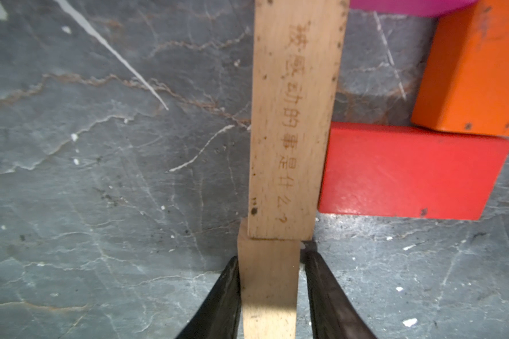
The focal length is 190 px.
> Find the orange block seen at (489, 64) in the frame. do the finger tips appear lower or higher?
lower
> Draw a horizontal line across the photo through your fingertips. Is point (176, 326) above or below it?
below
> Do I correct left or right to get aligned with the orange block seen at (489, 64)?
right
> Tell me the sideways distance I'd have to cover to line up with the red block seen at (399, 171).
right by 4 centimetres
